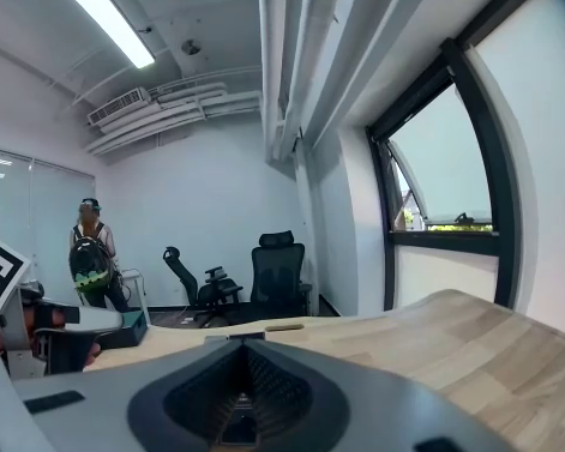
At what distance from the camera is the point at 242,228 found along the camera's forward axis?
2.237 meters

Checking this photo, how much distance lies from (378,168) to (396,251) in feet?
2.021

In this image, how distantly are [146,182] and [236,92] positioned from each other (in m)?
1.738

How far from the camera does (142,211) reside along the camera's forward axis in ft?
6.826

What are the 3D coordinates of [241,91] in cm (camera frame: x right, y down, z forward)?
(-44.9, -177.1, 209.4)

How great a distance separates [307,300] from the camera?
3.789 feet

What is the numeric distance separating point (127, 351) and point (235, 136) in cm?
255.1

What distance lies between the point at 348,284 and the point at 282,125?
1729 mm

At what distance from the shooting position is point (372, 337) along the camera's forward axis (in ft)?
1.266

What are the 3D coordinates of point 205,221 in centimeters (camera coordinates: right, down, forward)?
(-97.5, -7.8, 218.7)

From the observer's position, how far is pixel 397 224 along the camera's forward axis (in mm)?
1288

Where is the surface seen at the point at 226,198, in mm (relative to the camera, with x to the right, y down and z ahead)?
(-706, -365, 2237)

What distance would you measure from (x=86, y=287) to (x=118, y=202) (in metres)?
1.783

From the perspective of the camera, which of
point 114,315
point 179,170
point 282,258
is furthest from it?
point 179,170

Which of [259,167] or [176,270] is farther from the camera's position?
[259,167]

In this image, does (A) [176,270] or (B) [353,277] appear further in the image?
(A) [176,270]

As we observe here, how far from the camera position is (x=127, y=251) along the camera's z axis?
2010 mm

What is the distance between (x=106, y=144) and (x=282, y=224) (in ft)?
9.122

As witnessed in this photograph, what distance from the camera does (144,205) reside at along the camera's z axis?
82.28 inches

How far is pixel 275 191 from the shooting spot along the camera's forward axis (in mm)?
2315

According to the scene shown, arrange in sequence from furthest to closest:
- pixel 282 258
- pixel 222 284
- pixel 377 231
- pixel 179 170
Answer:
pixel 179 170, pixel 222 284, pixel 282 258, pixel 377 231

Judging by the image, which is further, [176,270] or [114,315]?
[176,270]

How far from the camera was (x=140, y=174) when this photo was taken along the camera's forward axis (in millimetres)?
2112
